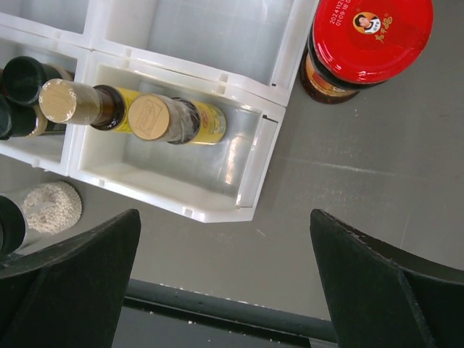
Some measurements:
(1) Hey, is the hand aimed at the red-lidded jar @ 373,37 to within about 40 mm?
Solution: No
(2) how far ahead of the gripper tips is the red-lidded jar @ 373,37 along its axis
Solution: 87 mm
